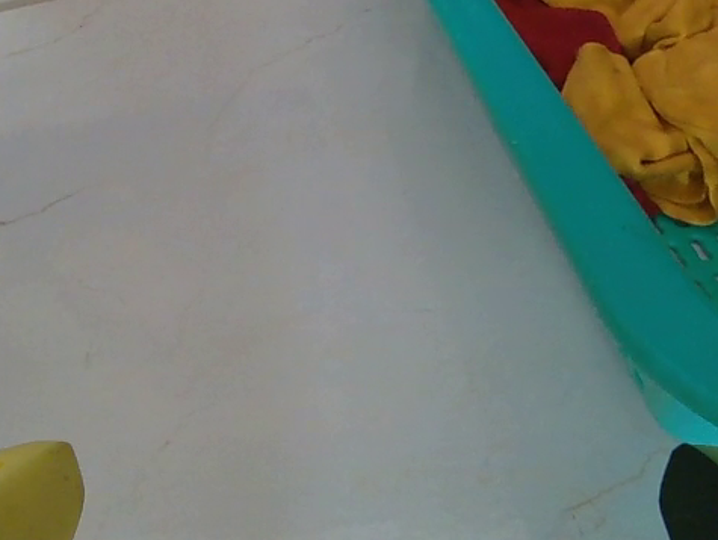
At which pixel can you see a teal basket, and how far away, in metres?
(564,173), 0.139 metres

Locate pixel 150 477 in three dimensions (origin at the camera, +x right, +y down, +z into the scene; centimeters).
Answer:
(-6.7, 6.7, 19.2)

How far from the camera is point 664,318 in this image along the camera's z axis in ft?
0.376

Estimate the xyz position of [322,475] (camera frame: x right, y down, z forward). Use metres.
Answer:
(-0.011, 0.063, 0.181)

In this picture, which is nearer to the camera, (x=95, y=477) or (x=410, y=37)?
(x=95, y=477)

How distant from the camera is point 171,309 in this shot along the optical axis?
233mm

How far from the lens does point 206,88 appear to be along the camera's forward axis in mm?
323

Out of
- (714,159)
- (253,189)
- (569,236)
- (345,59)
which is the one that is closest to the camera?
(569,236)

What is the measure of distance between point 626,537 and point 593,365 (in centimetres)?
5.0

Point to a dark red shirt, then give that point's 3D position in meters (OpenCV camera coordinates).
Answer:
(564,29), at (0.077, -0.090, 0.219)

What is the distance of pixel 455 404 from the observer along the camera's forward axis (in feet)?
0.611

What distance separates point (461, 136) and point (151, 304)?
0.486 feet

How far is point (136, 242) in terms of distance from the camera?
260mm

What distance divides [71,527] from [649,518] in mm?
140

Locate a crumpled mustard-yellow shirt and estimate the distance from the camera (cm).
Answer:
(700, 37), 20.1 cm

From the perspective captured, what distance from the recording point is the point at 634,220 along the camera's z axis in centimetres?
12.9

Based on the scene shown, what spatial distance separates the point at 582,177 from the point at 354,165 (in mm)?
138

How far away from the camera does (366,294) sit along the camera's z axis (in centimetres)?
21.9

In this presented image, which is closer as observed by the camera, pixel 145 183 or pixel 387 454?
pixel 387 454

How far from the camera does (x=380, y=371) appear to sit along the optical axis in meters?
0.199
